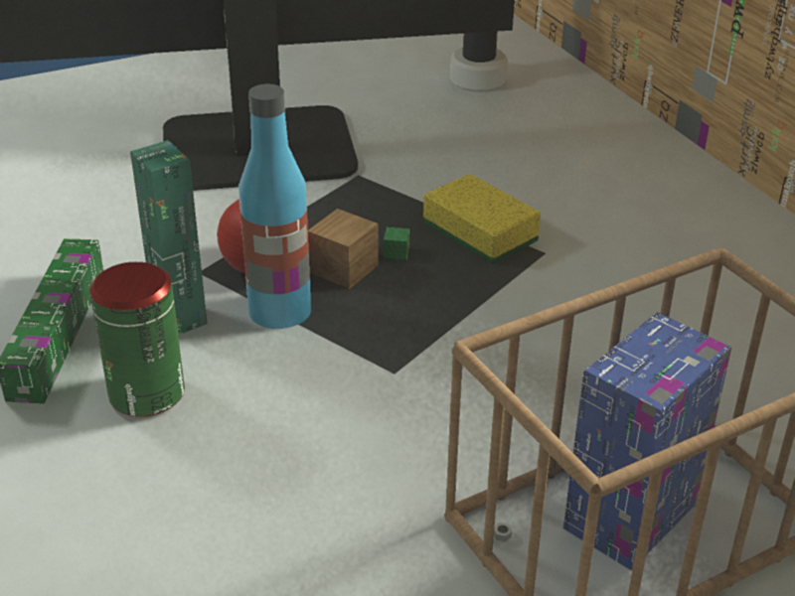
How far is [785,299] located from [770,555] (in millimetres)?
191

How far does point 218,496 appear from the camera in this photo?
944 mm

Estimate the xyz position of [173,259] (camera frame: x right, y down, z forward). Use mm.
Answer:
(-201, -34, 1063)

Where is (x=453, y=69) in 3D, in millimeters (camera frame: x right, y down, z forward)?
(72, -295, 1530)

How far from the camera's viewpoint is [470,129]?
1.446 m

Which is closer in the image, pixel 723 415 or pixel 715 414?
pixel 715 414

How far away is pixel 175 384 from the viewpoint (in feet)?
3.333

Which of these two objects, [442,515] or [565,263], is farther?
[565,263]

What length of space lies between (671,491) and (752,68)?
1.980 ft

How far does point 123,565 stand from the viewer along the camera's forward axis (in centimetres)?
88.5

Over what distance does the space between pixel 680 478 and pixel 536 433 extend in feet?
0.603

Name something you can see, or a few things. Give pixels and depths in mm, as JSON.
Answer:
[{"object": "cube", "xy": [396, 243], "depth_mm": 1204}]

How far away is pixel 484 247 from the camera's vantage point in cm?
120.9

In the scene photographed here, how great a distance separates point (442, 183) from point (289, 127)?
0.212 m

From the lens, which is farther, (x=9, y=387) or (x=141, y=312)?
(x=9, y=387)

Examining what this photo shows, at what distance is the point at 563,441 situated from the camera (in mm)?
999

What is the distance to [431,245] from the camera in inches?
48.72

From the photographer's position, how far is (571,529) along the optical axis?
91.1cm
